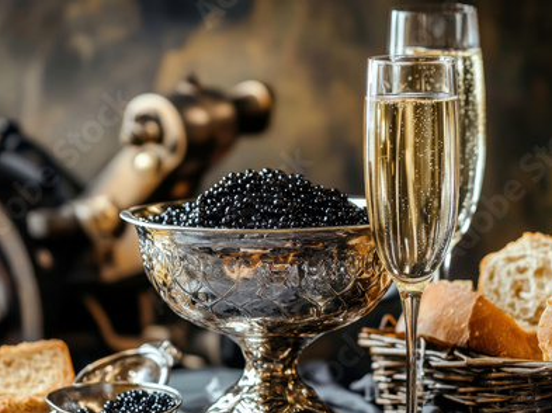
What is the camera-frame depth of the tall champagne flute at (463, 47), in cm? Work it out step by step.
Edges: (411, 5), (444, 278)
Physical size across the view ≈ 19.2 cm
Size in the image = √((444 − 411)² + (278 − 5)²) = 275 px
Focal length ≈ 1620 px
Depth = focal length × physical size ÷ size in the image = 1620 × 19.2 ÷ 275 = 113.1 cm
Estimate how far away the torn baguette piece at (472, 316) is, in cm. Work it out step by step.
Edges: (419, 307), (536, 335)
Physical size across the view ≈ 7.9 cm
Size in the image = √((536 − 419)² + (335 − 307)²) = 120 px
Depth = focal length × physical size ÷ size in the image = 1620 × 7.9 ÷ 120 = 106.7 cm
